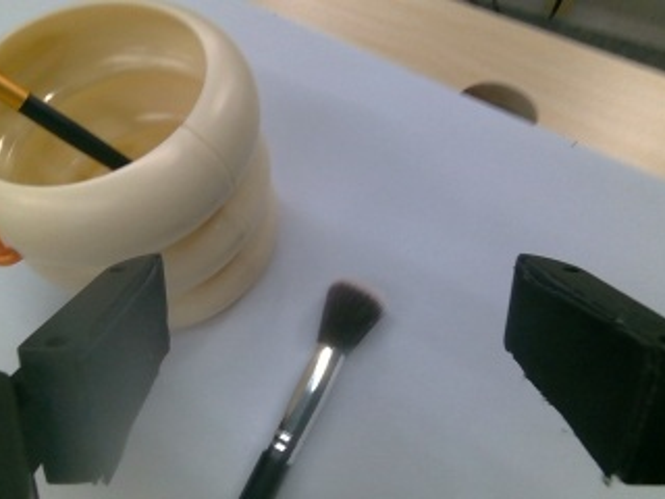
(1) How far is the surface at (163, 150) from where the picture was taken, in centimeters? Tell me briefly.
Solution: The surface at (163, 150) has a depth from the camera of 12.0 centimeters.
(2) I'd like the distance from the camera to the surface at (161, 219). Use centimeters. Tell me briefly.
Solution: The range from the camera to the surface at (161, 219) is 12.5 centimeters.
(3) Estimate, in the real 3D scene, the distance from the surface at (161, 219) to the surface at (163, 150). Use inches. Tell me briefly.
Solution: The Euclidean distance from the surface at (161, 219) to the surface at (163, 150) measures 0.8 inches.
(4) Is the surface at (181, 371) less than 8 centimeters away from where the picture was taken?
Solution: No.
